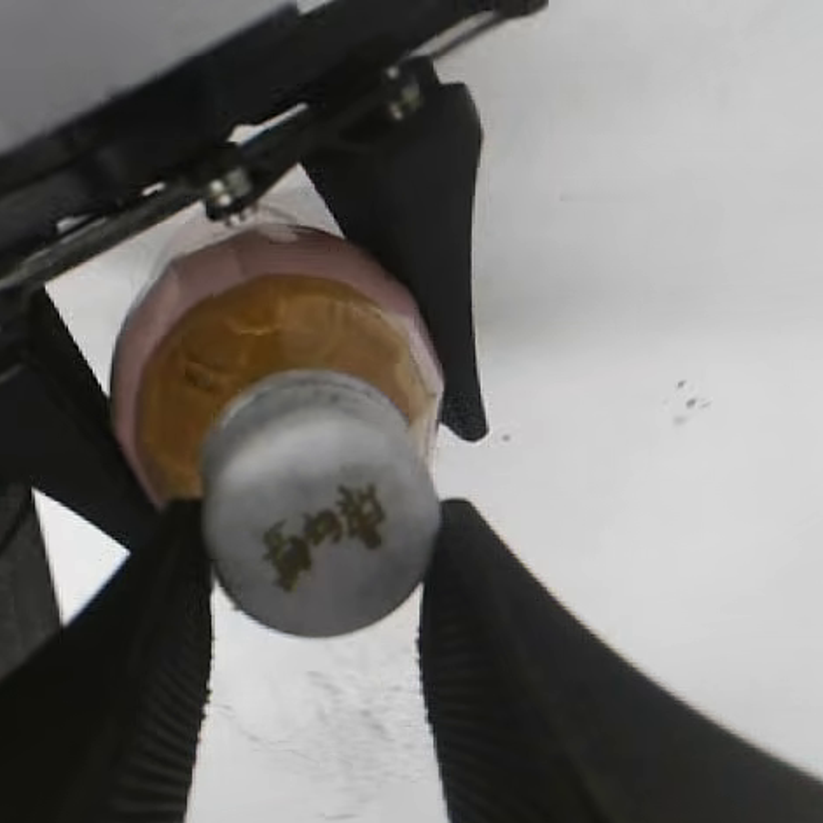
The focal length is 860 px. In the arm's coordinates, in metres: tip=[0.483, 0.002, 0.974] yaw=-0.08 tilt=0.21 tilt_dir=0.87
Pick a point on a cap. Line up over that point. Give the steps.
Cap: at (320, 504)
Where the gripper would land: (321, 567)
Gap right in the image: about -0.003 m
Gap up in the image: about 0.018 m
Image right, in the arm's axes = (cos(yaw), sin(yaw)) = (cos(-0.08), sin(-0.08)) = (0.997, -0.080)
Image up, in the arm's axes = (-sin(yaw), cos(yaw)) = (0.080, 0.997)
Move = gap right * image right + gap up * image up = -0.003 * (0.997, -0.080) + 0.018 * (0.080, 0.997) = (-0.002, 0.018) m
Goal = tip + move = (0.483, 0.002) + (-0.002, 0.018) = (0.481, 0.020) m
Distance to move = sqrt((-0.002)^2 + 0.018^2) = 0.018 m
Already lined up (within 0.02 m)? 0.018 < 0.02, so yes
